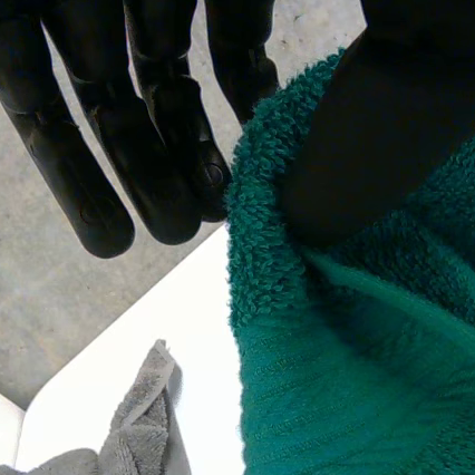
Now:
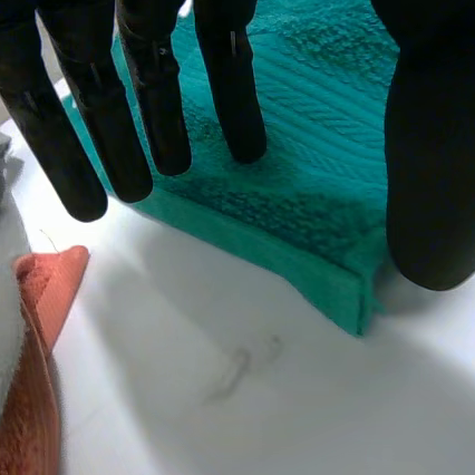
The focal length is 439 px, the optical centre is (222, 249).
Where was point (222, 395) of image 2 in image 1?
out of view
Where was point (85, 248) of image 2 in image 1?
out of view
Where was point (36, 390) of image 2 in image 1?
out of view
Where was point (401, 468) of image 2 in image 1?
out of view
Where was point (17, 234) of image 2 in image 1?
out of view
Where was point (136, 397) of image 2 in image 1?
out of view
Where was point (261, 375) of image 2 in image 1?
out of view
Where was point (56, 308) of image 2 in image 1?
out of view
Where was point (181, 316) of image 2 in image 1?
out of view
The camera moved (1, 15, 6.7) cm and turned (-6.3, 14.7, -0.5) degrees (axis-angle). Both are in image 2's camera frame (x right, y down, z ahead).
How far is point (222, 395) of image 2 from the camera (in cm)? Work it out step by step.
Same point in image 1: out of view, so can't triangulate
Depth by eye ≈ 11.8 cm
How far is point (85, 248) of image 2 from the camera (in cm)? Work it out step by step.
Same point in image 1: out of view, so can't triangulate
Depth by eye ≈ 20.5 cm
